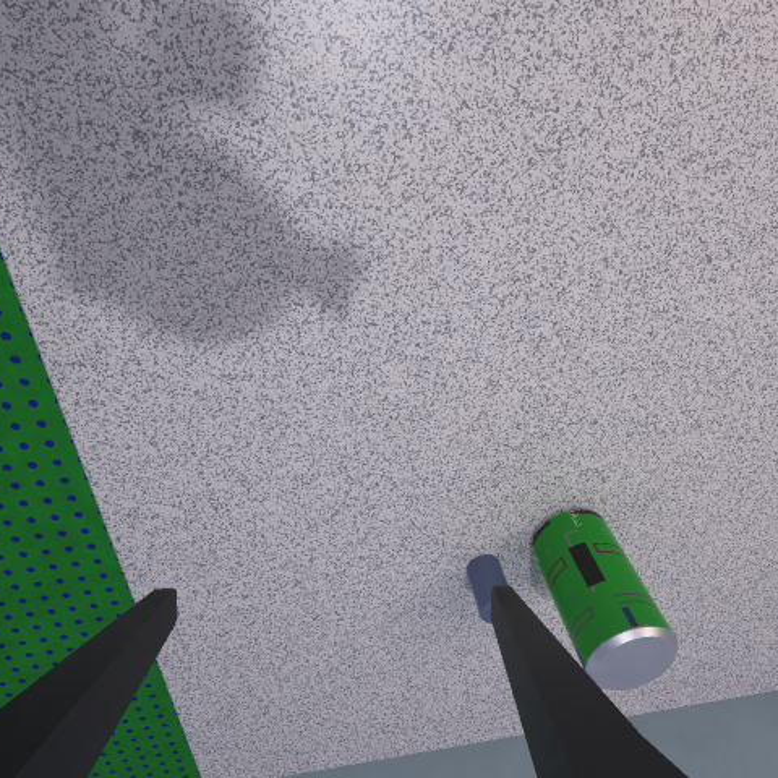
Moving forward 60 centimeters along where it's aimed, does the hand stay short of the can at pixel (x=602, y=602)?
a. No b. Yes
a. No

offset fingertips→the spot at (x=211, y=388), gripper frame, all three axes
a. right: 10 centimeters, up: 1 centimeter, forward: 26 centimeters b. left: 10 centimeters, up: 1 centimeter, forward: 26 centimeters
b. left: 10 centimeters, up: 1 centimeter, forward: 26 centimeters

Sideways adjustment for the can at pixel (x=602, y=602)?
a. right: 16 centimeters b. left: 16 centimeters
a. right: 16 centimeters

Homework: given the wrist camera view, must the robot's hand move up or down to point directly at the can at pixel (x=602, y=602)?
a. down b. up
a. down

